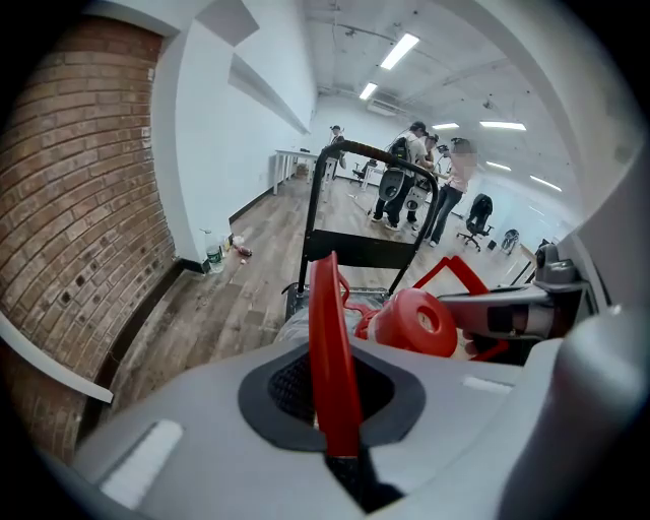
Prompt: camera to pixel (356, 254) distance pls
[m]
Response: Depth: 0.594 m.

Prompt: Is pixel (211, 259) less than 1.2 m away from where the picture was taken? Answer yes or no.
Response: Yes.

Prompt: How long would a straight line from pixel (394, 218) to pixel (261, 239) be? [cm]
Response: 186.5 cm or so.

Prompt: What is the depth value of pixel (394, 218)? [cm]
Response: About 214.4 cm from the camera.

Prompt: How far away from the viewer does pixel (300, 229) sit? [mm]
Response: The camera is 1613 mm from pixel (300, 229).

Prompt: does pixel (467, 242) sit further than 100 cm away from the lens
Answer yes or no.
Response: Yes.

